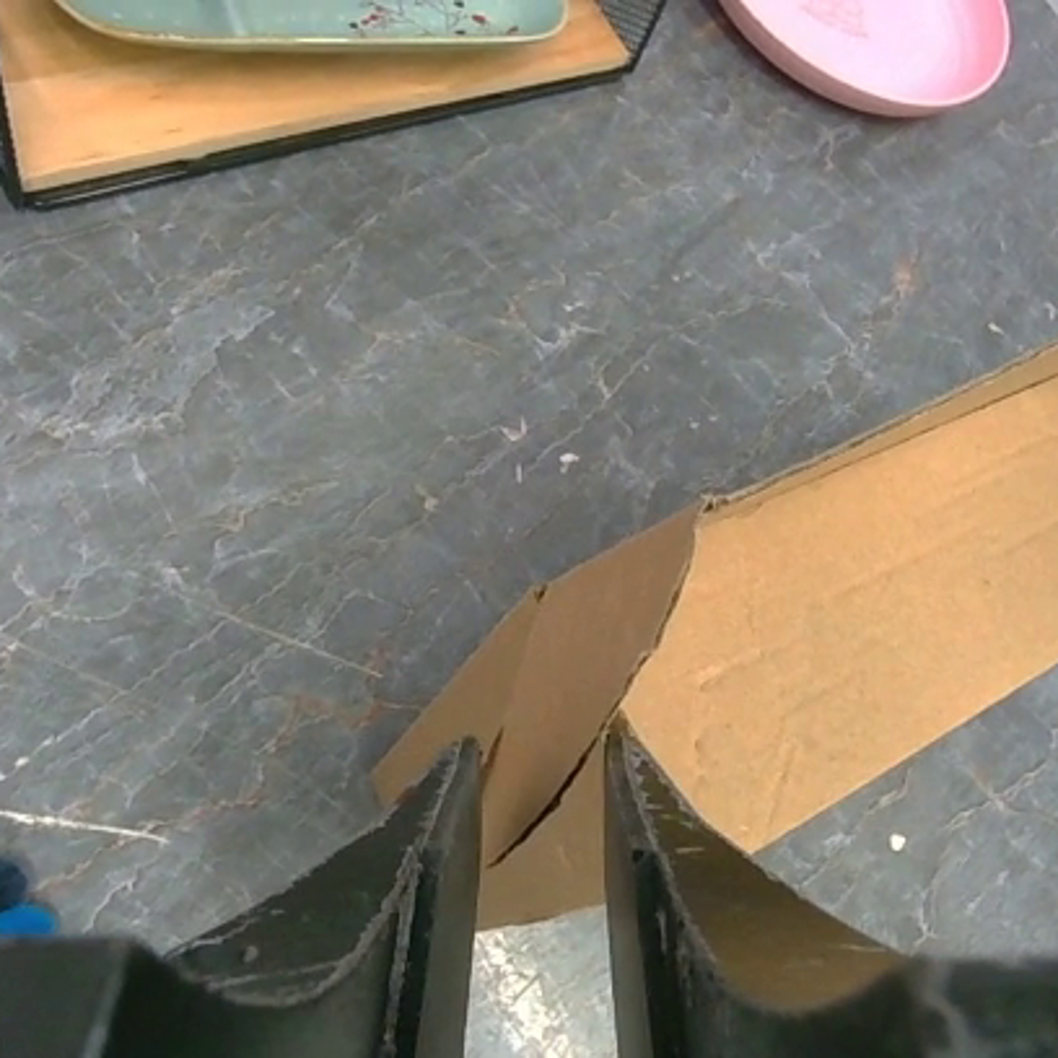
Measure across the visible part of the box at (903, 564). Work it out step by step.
Real span ≈ 6.3 cm
Edges: (841, 450), (982, 710)
Span in pixels = √((982 - 841)² + (710 - 450)²) = 296 px
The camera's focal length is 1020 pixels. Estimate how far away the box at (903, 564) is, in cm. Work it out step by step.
Depth = focal length × real span / span in pixels = 1020 × 6.3 / 296 = 21.7 cm
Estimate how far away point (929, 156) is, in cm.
56.0
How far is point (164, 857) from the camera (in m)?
0.32
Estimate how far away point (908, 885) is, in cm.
40.1
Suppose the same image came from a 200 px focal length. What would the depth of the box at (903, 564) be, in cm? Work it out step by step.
Depth = focal length × real span / span in pixels = 200 × 6.3 / 296 = 4.3 cm
